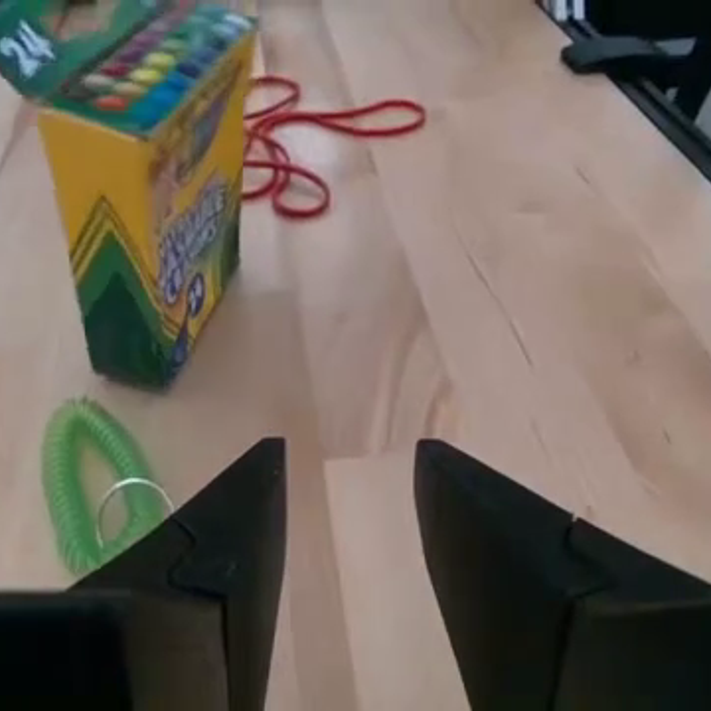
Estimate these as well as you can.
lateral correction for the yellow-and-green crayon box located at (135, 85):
left
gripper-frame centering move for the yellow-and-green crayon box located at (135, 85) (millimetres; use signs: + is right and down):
-50, -66
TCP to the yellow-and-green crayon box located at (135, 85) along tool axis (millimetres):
74
